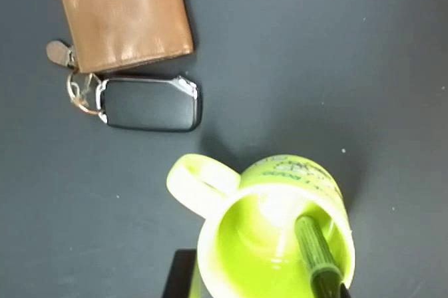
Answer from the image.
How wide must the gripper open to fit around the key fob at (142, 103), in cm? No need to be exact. Close to 4cm.
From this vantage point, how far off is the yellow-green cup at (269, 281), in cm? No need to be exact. Roughly 33cm from the viewpoint.
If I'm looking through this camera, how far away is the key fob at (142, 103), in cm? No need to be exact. About 34cm.
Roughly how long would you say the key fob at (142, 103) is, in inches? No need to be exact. Looks like 3in.
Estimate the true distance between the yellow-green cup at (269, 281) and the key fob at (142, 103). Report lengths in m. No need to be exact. Close to 0.15m.
